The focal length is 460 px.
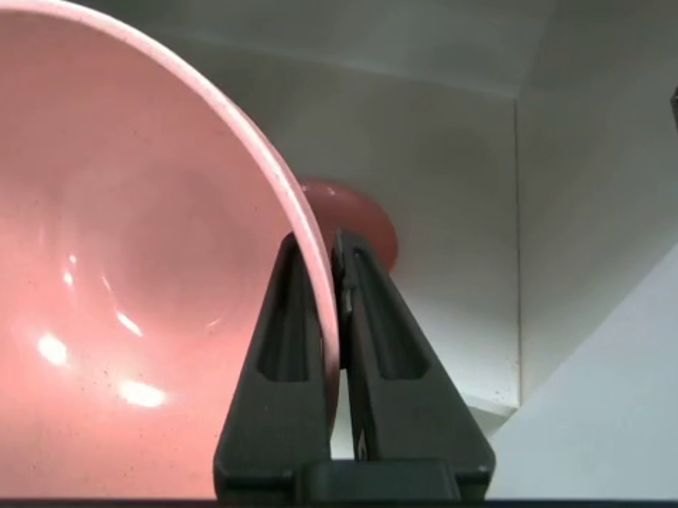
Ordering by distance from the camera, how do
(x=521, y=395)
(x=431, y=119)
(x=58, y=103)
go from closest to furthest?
(x=58, y=103), (x=521, y=395), (x=431, y=119)

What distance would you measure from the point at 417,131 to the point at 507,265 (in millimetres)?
198

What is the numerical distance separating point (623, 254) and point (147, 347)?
0.282 metres

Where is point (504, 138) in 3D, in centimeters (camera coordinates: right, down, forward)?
(19.6, -13.8, 57.1)

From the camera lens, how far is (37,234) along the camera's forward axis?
15.9cm

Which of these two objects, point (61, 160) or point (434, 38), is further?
point (434, 38)

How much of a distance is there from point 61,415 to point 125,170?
0.092 meters

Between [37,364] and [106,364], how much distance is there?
2.5 cm

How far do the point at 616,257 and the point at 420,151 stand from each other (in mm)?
277

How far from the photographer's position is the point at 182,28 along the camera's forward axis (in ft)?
1.985

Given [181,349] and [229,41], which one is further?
[229,41]

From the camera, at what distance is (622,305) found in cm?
28.7

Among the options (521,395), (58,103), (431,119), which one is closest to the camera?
(58,103)

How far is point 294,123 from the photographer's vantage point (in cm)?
55.3

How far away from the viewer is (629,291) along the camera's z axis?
28.4 cm

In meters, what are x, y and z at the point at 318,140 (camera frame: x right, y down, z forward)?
(-0.026, -0.133, 0.541)

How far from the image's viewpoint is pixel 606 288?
31.0cm

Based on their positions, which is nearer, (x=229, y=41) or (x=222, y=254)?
(x=222, y=254)

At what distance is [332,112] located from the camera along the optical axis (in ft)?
1.862

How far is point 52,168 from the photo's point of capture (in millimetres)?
149

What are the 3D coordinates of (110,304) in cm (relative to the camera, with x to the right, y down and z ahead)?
(-8.8, 1.9, 16.9)

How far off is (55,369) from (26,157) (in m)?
0.078

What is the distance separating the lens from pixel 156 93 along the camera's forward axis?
4.94 inches
